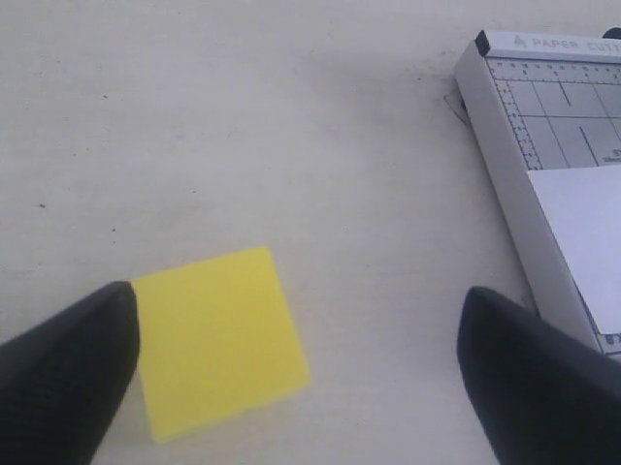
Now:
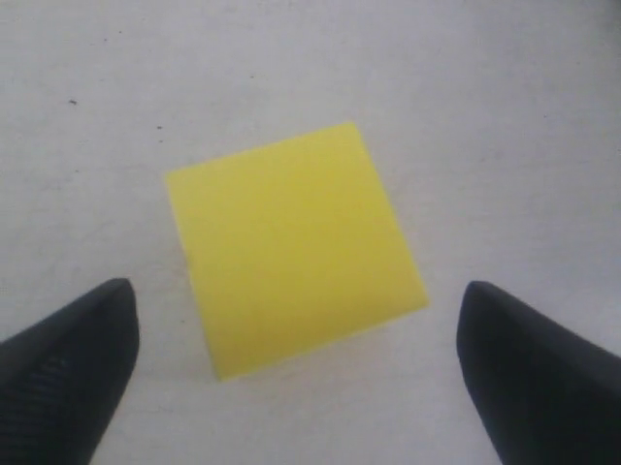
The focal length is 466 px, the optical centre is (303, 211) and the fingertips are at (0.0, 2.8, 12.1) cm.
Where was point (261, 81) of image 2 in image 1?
[200, 196]
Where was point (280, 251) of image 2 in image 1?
[207, 344]
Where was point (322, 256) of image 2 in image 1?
[236, 349]
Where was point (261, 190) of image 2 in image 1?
[196, 298]
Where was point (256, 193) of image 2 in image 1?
[192, 300]
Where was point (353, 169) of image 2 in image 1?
[263, 284]
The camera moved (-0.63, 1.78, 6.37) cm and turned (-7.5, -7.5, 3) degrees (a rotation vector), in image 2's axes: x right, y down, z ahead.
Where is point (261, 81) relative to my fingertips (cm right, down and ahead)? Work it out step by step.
Match in image 1: (200, 196)
Lens distortion: small
Corrected for the turn = (200, 196) rotated by (7.5, 7.5, -3) degrees = (260, 139)
Shift in y = 139 − 81 = 58 px
Pixels from centre = 139 − 211 = -72 px
Depth = (focal length × move down − pixels from centre × move ahead) / shift = (466 × 1.78 − (-72) × 6.37) / 58 = (829.48 − (-458.64)) / 58 = 1288.12 / 58 = 22.2 cm
Right of the camera = (x − centre x) × depth / focal length = (261 − 303) × 22.2 / 466 = -2.0 cm
Down from the camera = (y − centre y) × depth / focal length = (81 − 211) × 22.2 / 466 = -6.2 cm
From the fingertips = (right, down, depth) − fingertips = (-2.0, -6.2, 22.2) − (0.0, 2.8, 12.1) = (-2.0, -9.0, 10.1) cm
Between the fingers? no
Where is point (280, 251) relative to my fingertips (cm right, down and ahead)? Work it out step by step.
Match in image 1: (207, 344)
Lens distortion: small
Corrected for the turn = (207, 344) rotated by (7.5, 7.5, -3) degrees = (276, 281)
Shift in y = 281 − 251 = 30 px
Pixels from centre = 281 − 211 = 70 px
Depth = (focal length × move down − pixels from centre × move ahead) / shift = (466 × 1.78 − 70 × 6.37) / 30 = (829.48 − 445.9) / 30 = 383.58 / 30 = 12.8 cm
Right of the camera = (x − centre x) × depth / focal length = (280 − 303) × 12.8 / 466 = -0.6 cm
Down from the camera = (y − centre y) × depth / focal length = (251 − 211) × 12.8 / 466 = 1.1 cm
From the fingertips = (right, down, depth) − fingertips = (-0.6, 1.1, 12.8) − (0.0, 2.8, 12.1) = (-0.6, -1.7, 0.7) cm
Between the fingers? maybe
